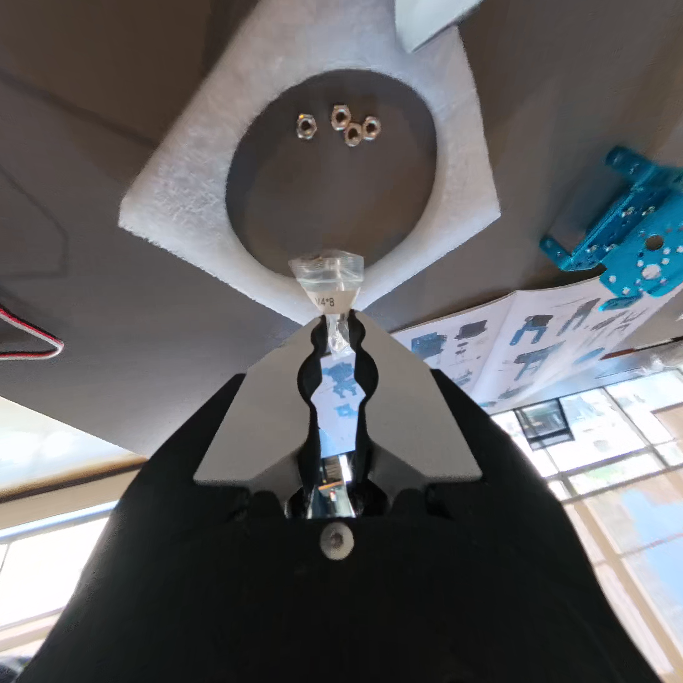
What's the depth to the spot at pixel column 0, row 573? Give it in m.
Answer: 2.75 metres
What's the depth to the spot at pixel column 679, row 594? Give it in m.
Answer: 2.59 metres
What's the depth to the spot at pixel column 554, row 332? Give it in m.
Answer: 0.27 metres
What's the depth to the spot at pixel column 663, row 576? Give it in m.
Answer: 2.66 metres
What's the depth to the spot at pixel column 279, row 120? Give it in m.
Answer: 0.10 metres
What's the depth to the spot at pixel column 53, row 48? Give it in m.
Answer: 0.08 metres
